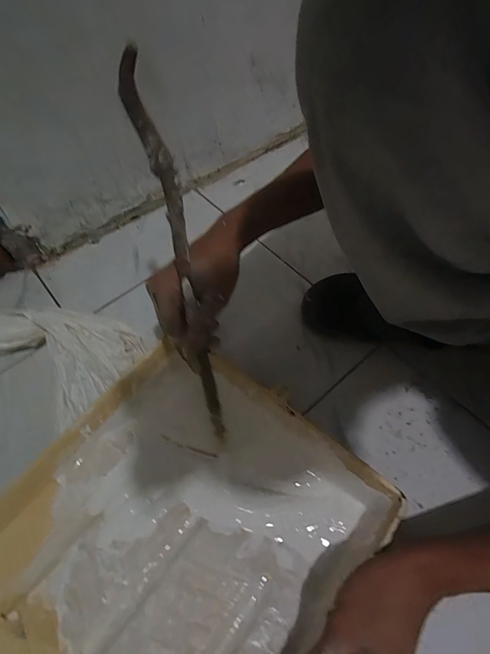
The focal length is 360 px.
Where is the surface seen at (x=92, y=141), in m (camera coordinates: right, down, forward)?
(-0.209, -0.254, 0.485)

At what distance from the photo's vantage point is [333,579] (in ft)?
1.021

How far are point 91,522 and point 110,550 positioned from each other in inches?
1.32

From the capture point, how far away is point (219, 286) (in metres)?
0.329

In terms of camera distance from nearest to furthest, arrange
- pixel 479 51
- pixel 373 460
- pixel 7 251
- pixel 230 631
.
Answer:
1. pixel 479 51
2. pixel 230 631
3. pixel 373 460
4. pixel 7 251

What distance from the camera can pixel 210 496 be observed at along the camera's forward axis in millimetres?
369

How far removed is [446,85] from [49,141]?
48.5 centimetres

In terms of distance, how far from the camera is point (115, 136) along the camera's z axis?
0.497 metres

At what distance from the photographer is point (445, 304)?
0.309m

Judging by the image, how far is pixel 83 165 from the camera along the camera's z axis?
500 millimetres

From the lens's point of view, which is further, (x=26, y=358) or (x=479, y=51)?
(x=26, y=358)

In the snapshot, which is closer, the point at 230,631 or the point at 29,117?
the point at 230,631

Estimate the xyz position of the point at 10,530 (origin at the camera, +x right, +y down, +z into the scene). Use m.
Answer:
(-0.223, 0.193, 0.341)

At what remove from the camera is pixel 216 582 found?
1.074 feet

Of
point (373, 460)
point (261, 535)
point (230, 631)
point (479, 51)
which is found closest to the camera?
point (479, 51)

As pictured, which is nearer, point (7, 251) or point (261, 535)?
point (261, 535)

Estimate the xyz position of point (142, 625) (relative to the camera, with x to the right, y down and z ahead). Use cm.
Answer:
(-8.7, 25.3, 30.7)

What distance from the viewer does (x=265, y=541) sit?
350 mm

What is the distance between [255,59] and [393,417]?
558mm

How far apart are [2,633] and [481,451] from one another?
0.493 m

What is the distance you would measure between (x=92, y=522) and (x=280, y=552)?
0.602ft

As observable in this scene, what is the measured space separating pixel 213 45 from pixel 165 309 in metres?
0.413

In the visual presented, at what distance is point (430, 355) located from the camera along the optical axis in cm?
45.3
